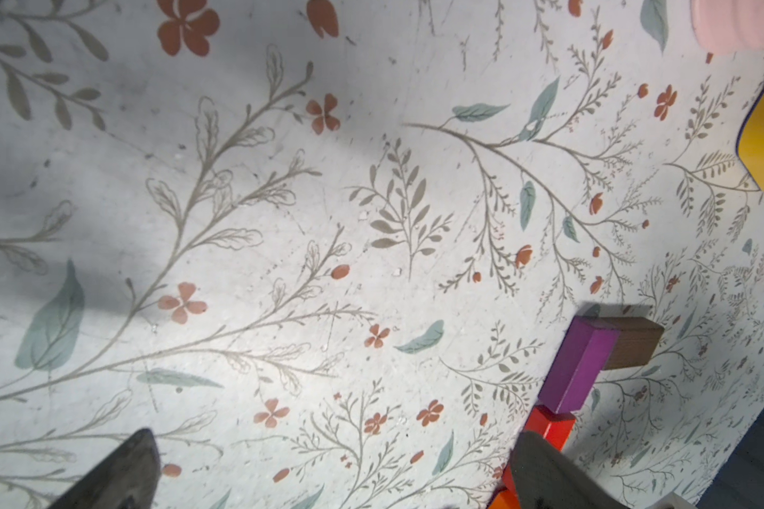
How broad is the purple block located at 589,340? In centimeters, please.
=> Roughly 2.9 centimeters.
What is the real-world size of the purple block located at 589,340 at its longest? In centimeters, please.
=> I'd say 6.1 centimeters.
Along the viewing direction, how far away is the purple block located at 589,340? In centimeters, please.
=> Close to 21.5 centimeters.
